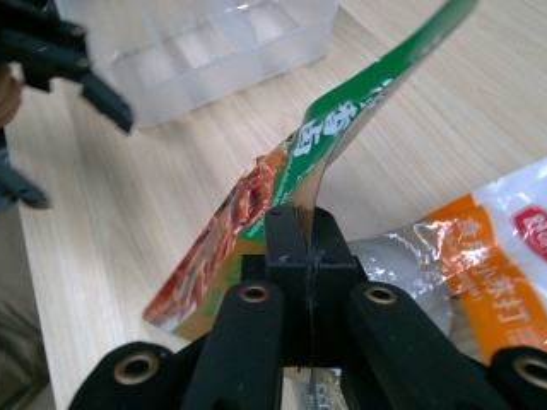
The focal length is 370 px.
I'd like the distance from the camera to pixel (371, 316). 6.4 cm
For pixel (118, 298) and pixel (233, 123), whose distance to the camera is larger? pixel (233, 123)
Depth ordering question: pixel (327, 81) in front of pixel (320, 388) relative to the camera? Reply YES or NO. NO
